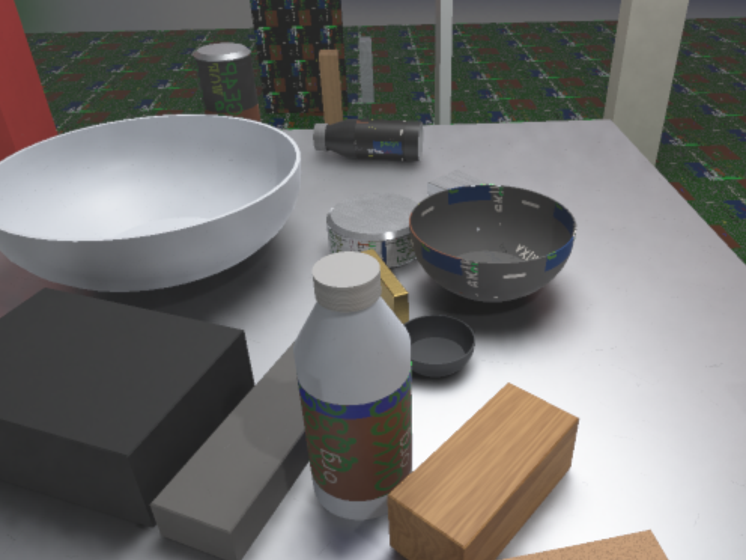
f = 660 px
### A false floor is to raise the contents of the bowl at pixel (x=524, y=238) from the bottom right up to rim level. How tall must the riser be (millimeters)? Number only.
49

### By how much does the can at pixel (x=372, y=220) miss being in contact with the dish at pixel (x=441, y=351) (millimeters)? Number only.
91

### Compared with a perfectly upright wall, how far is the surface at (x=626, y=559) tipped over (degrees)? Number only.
90

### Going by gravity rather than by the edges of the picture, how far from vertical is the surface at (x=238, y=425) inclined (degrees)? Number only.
90

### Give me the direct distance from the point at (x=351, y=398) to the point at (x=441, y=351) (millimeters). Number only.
166

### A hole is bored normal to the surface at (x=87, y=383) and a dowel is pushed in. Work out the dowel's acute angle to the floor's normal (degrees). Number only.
0

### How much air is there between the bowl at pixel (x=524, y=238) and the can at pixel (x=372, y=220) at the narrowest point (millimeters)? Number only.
8

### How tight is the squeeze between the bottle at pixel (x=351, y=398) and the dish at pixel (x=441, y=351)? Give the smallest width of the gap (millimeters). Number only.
57

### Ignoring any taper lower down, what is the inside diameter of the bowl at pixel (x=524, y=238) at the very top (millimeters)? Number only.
125

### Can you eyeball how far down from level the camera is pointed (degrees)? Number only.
33

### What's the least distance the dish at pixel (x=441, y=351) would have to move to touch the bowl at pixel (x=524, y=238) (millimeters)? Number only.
23

